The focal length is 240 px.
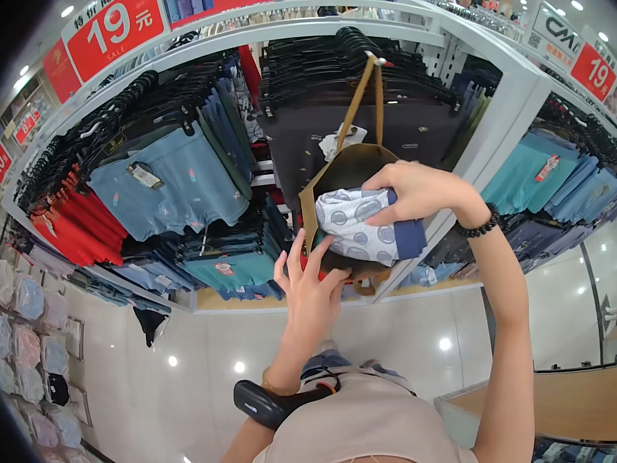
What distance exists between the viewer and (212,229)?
68.2 cm

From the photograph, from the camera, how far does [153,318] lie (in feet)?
4.50

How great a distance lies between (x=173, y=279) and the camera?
2.626ft

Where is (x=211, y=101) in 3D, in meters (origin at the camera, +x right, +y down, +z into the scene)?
(-0.167, -0.216, 0.333)

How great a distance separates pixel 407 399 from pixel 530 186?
532mm

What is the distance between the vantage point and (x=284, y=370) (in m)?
0.30

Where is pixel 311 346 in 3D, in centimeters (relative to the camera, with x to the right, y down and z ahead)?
(0.2, 14.9, 28.7)

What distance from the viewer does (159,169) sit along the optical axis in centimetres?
33.9

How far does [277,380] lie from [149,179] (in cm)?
39.2

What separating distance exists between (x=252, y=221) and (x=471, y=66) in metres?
0.73

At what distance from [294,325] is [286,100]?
290mm

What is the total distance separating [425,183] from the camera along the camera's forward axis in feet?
0.67

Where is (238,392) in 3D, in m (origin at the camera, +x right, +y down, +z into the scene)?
(-0.114, 0.241, 0.293)

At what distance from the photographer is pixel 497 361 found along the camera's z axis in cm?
19.6

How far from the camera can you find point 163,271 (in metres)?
0.71

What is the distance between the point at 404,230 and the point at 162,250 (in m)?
0.72

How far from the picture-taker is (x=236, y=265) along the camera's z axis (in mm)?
679

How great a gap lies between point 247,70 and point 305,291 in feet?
1.80
